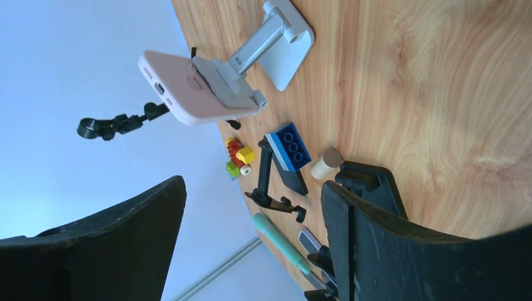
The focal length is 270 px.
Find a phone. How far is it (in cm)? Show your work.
Location: (176, 81)
Edge pixels: (140, 58), (227, 119)
Size in the image = √((227 − 140)² + (119 − 58)²) = 106 px
Physical size ≈ 8.8 cm
Depth = focal length × physical size ÷ size in the image = 270 × 8.8 ÷ 106 = 22.4 cm
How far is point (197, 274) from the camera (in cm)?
109.4
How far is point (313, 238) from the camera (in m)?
0.557
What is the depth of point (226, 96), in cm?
26.5
